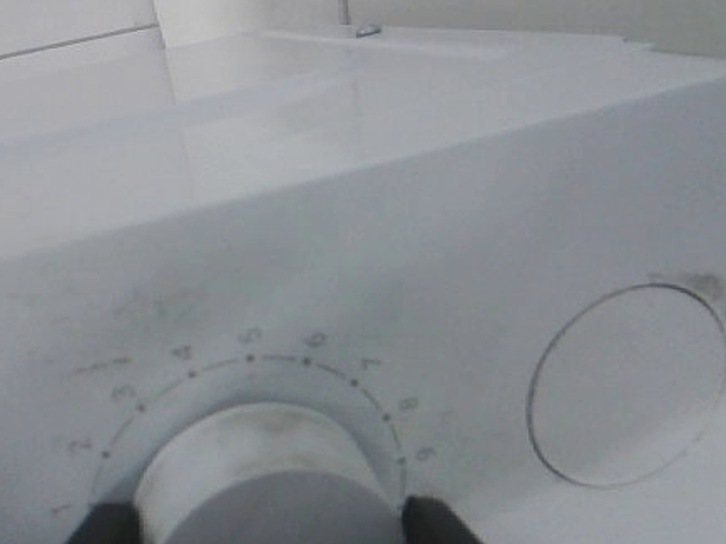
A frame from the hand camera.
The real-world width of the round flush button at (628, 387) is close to 35 millimetres.
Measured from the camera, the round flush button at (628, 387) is 133 millimetres away.
